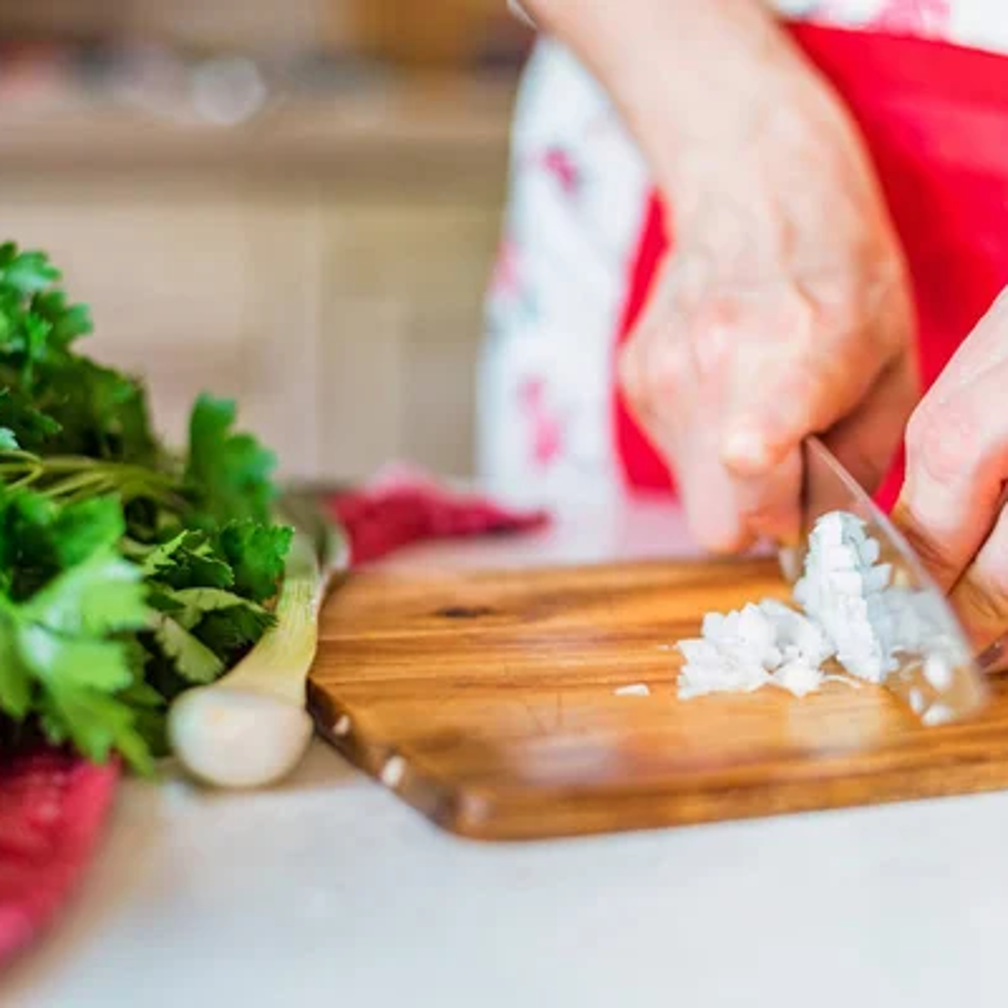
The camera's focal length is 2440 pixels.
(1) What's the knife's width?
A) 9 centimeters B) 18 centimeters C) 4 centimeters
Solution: C)
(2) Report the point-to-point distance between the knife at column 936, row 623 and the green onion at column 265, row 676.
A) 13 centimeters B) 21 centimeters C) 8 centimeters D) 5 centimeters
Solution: B)
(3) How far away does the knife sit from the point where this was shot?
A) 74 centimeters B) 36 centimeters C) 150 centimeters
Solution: A)
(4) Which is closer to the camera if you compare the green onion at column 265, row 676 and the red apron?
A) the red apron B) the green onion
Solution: B)
